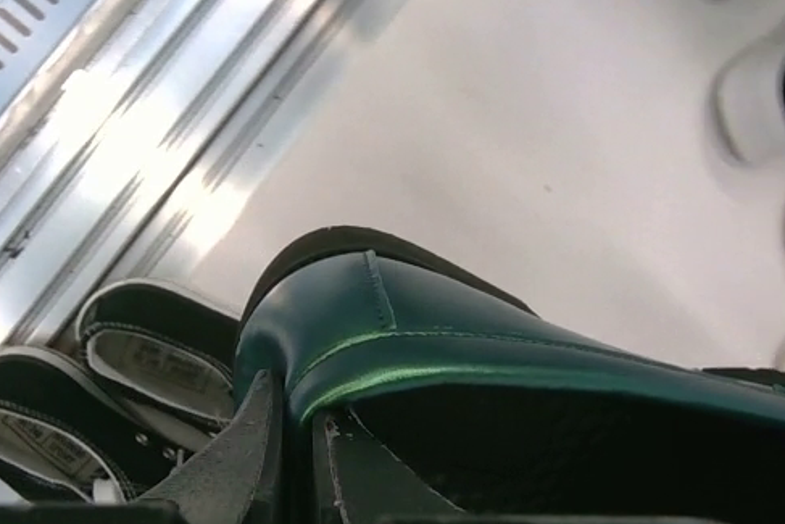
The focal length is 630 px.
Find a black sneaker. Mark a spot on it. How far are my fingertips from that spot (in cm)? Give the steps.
Where the fingertips would meet: at (301, 394), depth ≈ 14.9 cm
Black sneaker: at (29, 415), depth ≈ 27.6 cm
Ahead = object depth − fingertip depth = 27.6 − 14.9 = 12.7 cm
Right of the fingertips ≈ -12.3 cm
Down from the fingertips ≈ 2.7 cm
Total distance = √(ahead² + right² + down²) = √(12.7² + (-12.3)² + 2.7²) = 17.9 cm
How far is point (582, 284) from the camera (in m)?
0.45
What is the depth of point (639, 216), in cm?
45.5
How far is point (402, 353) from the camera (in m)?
0.12
